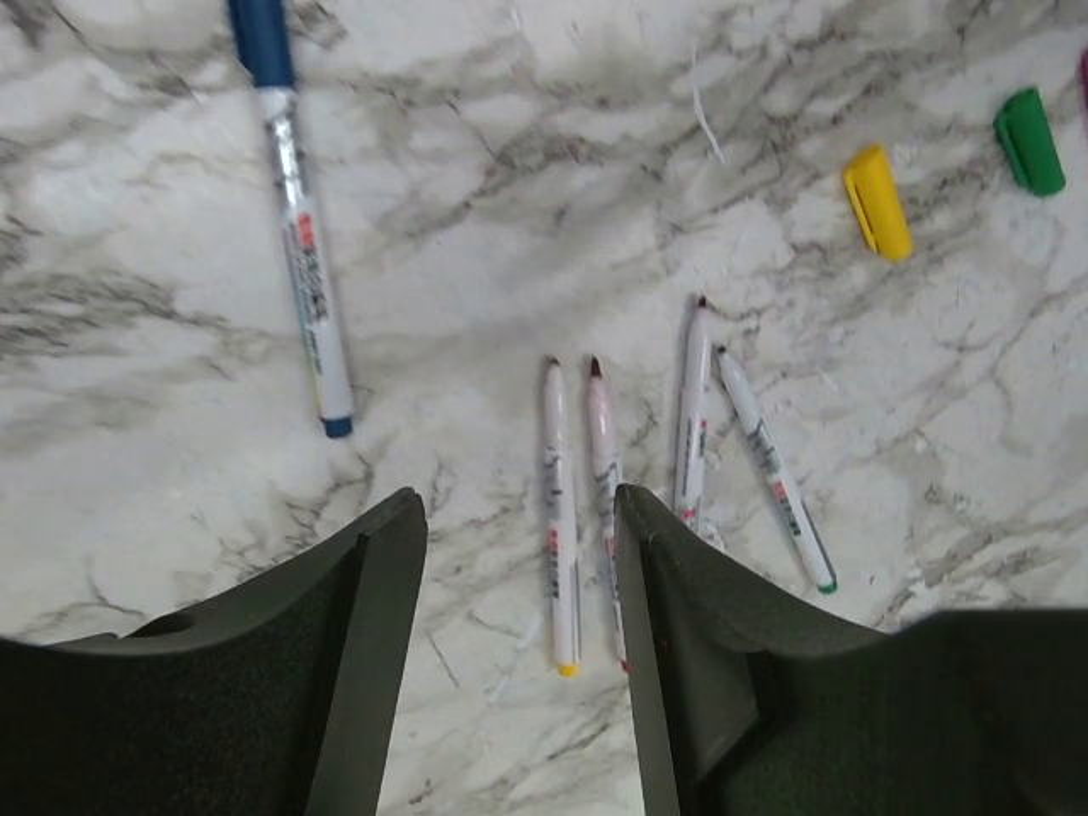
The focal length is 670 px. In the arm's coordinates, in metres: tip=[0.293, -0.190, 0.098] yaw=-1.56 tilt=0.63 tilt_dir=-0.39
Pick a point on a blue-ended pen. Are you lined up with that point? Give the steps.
Blue-ended pen: at (311, 289)
Where the gripper would land if lowered vertically: (460, 401)
Error right in the image: about -0.043 m
Error up in the image: about 0.040 m
Image right, in the arm's axes = (cos(yaw), sin(yaw)) = (cos(-1.56), sin(-1.56)) = (0.011, -1.000)
Image up, in the arm's axes = (-sin(yaw), cos(yaw)) = (1.000, 0.011)
Move = error right * image right + error up * image up = -0.043 * (0.011, -1.000) + 0.040 * (1.000, 0.011) = (0.040, 0.043) m
New position = tip + move = (0.293, -0.190) + (0.040, 0.043) = (0.333, -0.147) m
Distance to move = sqrt(0.040^2 + 0.043^2) = 0.059 m
Lined up (within 0.02 m)? 0.059 >= 0.02, so no
